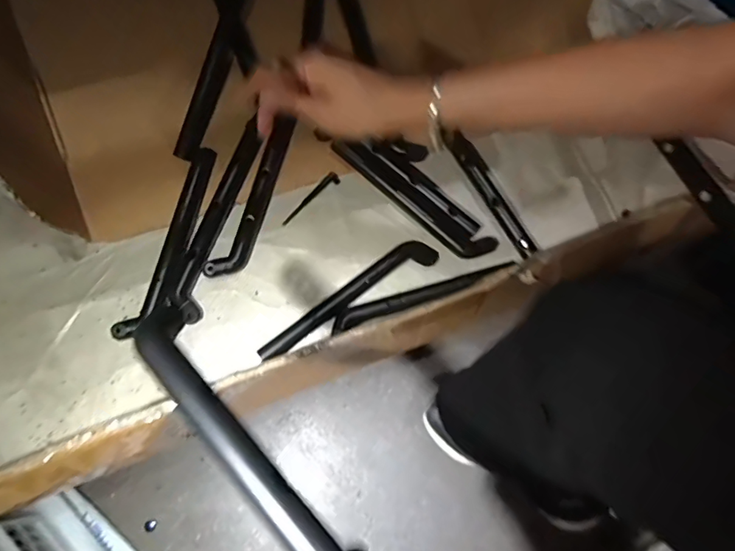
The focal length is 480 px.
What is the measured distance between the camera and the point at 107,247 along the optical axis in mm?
600

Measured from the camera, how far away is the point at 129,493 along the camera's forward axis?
0.67 metres

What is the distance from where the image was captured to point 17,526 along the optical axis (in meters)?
0.59

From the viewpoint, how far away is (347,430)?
0.70 metres

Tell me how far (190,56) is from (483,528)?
757 mm

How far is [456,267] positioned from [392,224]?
0.327 feet

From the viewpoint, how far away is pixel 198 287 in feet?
1.94

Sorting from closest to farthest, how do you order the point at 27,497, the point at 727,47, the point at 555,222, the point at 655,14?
the point at 727,47
the point at 27,497
the point at 655,14
the point at 555,222

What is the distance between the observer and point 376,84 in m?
0.36

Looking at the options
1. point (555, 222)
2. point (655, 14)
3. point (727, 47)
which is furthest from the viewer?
point (555, 222)

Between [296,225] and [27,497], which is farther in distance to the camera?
[296,225]

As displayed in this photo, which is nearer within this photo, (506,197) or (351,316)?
(351,316)

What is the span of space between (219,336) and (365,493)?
0.31 m

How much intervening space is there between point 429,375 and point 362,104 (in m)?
0.47

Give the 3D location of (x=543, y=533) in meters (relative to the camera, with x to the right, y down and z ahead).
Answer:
(0.234, 0.343, 0.644)

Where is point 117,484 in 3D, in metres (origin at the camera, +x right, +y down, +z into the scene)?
(-0.350, 0.292, 0.676)

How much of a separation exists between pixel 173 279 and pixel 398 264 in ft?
0.91

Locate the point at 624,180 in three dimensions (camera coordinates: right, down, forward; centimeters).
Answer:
(34.7, -12.9, 65.4)

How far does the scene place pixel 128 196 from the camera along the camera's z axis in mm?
622

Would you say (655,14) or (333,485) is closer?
(655,14)

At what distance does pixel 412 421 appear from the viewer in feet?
2.29

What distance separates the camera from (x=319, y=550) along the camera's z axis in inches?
9.44

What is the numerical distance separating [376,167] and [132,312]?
1.148 feet
